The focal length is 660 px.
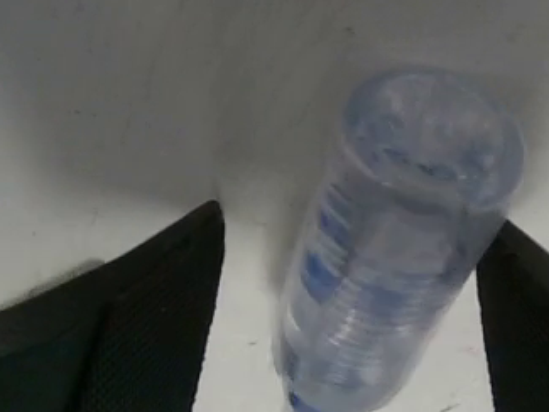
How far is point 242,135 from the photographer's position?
133 mm

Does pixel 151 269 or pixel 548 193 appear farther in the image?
pixel 548 193

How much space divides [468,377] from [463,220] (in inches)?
4.36

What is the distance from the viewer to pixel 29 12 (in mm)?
115

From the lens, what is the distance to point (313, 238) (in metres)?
0.14

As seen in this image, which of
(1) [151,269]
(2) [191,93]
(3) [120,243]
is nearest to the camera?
(1) [151,269]

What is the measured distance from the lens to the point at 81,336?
0.08m

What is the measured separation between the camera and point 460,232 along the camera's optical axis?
123 mm

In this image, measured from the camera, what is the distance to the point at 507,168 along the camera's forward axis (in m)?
0.13

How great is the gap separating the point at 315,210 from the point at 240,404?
13.2 cm

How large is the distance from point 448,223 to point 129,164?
0.07 m

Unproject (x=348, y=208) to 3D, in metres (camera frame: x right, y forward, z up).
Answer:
(0.014, 0.123, 0.000)

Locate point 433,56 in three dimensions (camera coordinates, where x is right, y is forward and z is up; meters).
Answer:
(0.027, 0.111, 0.026)

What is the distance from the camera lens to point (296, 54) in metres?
0.12

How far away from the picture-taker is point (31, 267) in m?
0.18

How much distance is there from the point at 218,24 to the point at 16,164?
63mm

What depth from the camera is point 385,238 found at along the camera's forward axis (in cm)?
12.2

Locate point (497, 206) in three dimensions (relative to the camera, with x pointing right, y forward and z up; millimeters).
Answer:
(46, 131, 0)

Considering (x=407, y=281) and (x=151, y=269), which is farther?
(x=407, y=281)

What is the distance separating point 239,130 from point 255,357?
10.4 centimetres

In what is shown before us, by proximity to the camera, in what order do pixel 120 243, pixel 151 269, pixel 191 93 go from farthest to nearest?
pixel 120 243, pixel 191 93, pixel 151 269
